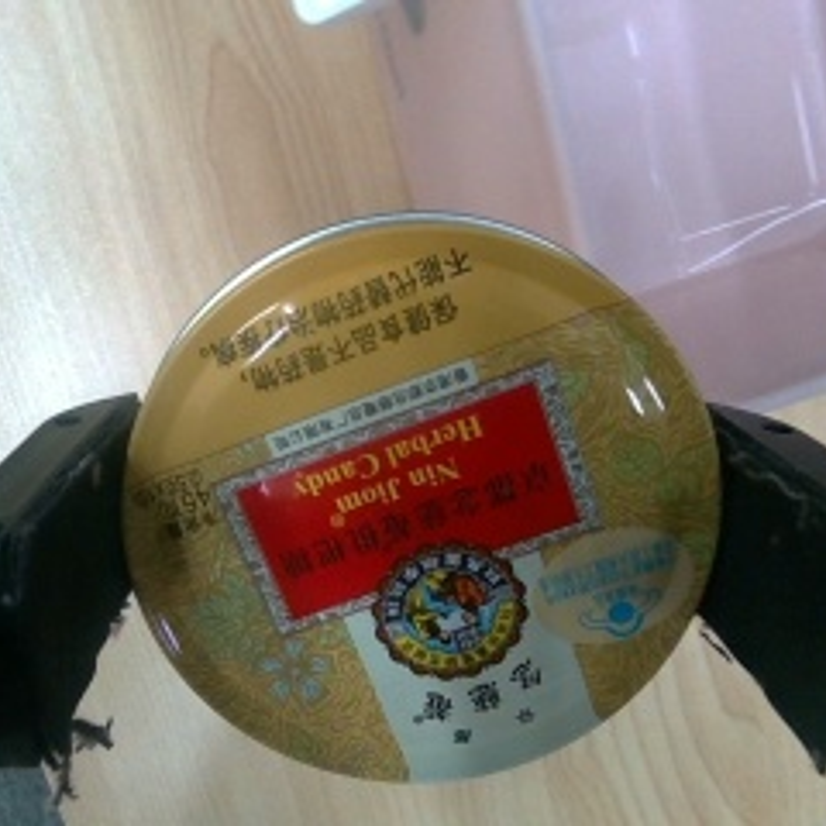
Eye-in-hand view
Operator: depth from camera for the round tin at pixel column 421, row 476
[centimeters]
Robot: 8.0 cm, roughly.
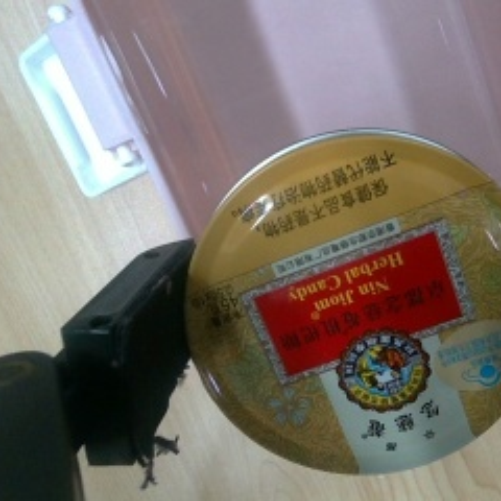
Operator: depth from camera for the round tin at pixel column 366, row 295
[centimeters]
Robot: 8.0 cm, roughly.
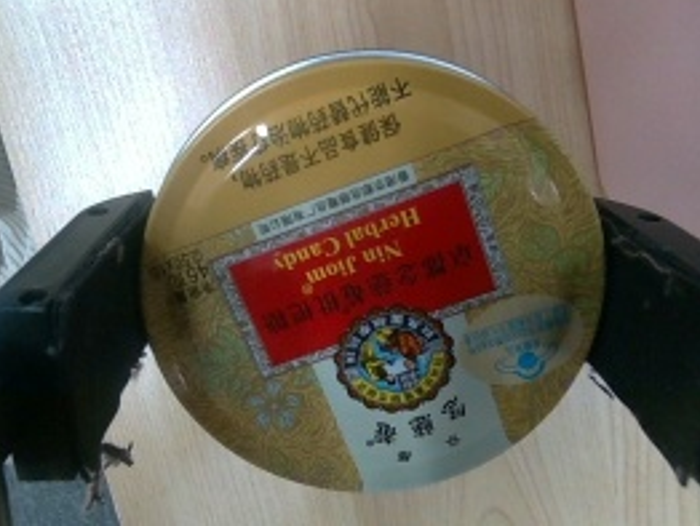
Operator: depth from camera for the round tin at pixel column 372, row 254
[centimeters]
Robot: 8.0 cm, roughly.
